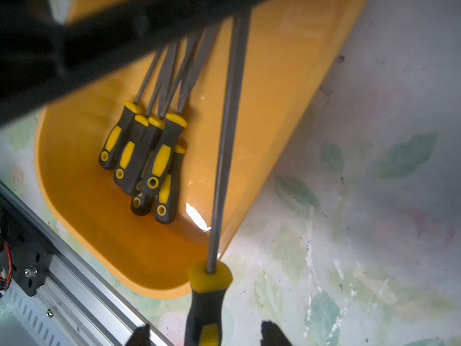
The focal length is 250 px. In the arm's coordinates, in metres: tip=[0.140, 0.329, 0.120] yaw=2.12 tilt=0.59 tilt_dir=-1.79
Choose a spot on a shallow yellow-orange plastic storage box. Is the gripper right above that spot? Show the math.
Shallow yellow-orange plastic storage box: at (72, 133)
Where the gripper would land: (260, 250)
Gap right in the picture ≈ -0.140 m
Gap up in the picture ≈ 0.082 m
Picture right, in the arm's axes = (cos(yaw), sin(yaw)) = (cos(2.12), sin(2.12)) = (-0.522, 0.853)
Picture up, in the arm's axes = (-sin(yaw), cos(yaw)) = (-0.853, -0.522)
Move = gap right · picture right + gap up · picture up = -0.140 · (-0.522, 0.853) + 0.082 · (-0.853, -0.522) = (0.003, -0.162) m
New position = tip + move = (0.140, 0.329) + (0.003, -0.162) = (0.143, 0.167) m
Distance to move = √(0.003² + (-0.162)²) = 0.162 m
Lined up (within 0.02 m)? 0.162 ≥ 0.02, so no
